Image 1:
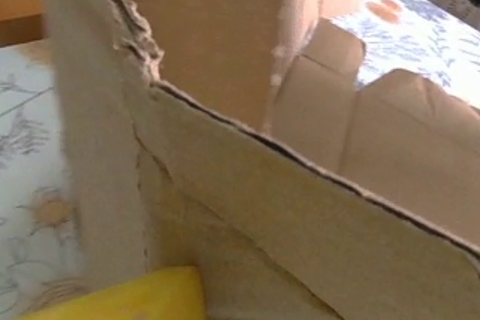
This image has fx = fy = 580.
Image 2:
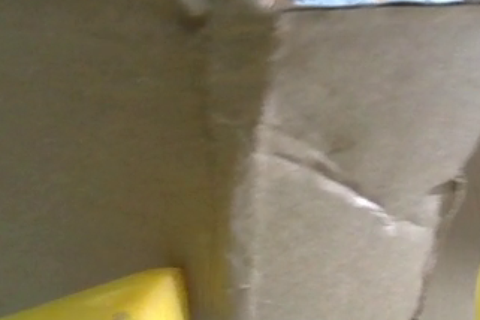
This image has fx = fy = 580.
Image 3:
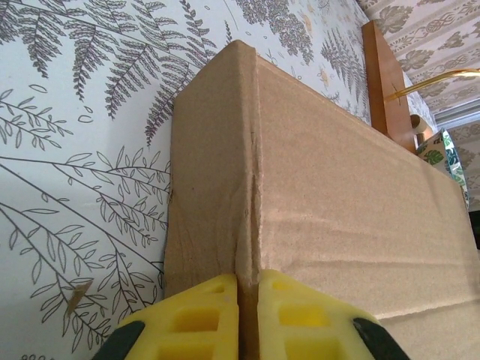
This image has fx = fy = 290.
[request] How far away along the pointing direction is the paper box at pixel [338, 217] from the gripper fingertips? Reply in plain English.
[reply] Around 4.1 centimeters to go.
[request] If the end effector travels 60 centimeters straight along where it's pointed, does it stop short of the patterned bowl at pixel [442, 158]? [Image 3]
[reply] no
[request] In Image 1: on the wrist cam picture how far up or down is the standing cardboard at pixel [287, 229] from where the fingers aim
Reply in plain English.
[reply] It's 1.9 centimeters up.
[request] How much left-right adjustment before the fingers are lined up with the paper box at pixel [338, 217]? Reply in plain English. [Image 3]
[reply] 4.1 centimeters to the right to line up with the paper box at pixel [338, 217].
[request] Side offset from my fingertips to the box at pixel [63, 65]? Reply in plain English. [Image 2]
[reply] 3.8 centimeters to the left, more or less.
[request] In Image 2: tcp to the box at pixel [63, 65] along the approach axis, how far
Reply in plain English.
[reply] 0.5 centimeters more.
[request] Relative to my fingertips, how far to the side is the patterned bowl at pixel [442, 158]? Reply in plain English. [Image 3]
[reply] It comes to 26.5 centimeters to the right.
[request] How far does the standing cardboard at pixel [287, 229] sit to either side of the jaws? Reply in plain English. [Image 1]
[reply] 0.6 centimeters to the left, roughly.
